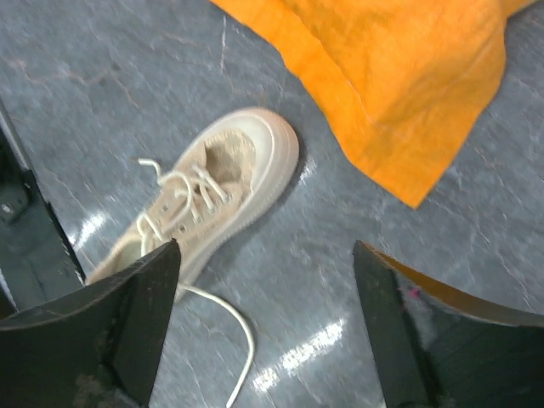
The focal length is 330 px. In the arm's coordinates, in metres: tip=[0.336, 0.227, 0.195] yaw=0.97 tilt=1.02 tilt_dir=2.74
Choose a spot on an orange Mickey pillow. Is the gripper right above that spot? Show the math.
Orange Mickey pillow: pixel (382, 76)
Going straight down, the gripper lands at: (325, 247)
Gap right in the picture ≈ 0.058 m
Gap up in the picture ≈ 0.134 m
Picture right, in the arm's axes = (cos(yaw), sin(yaw)) = (cos(0.97), sin(0.97)) = (0.565, 0.825)
Picture up, in the arm's axes = (-sin(yaw), cos(yaw)) = (-0.825, 0.565)
Move = gap right × picture right + gap up × picture up = 0.058 × (0.565, 0.825) + 0.134 × (-0.825, 0.565) = (-0.078, 0.124) m
Target = tip + move = (0.336, 0.227) + (-0.078, 0.124) = (0.258, 0.351) m
Length of the move = √((-0.078)² + 0.124²) = 0.146 m
Lined up (within 0.02 m)? 0.146 ≥ 0.02, so no
